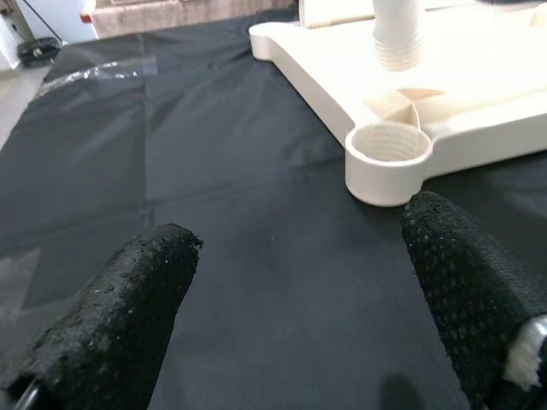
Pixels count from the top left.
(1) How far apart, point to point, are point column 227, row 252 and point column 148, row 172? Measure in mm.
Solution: about 125mm
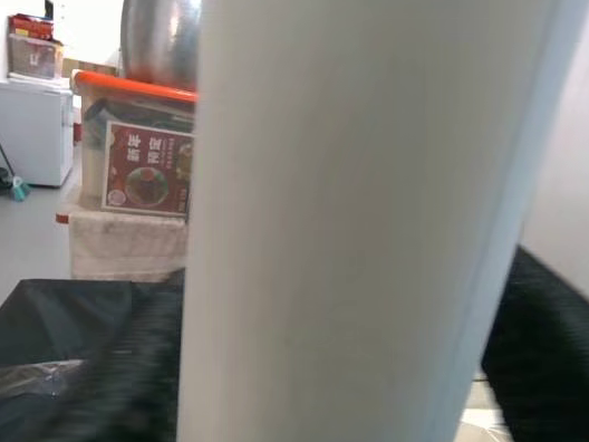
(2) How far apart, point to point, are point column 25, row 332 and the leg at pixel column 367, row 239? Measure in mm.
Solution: about 587mm
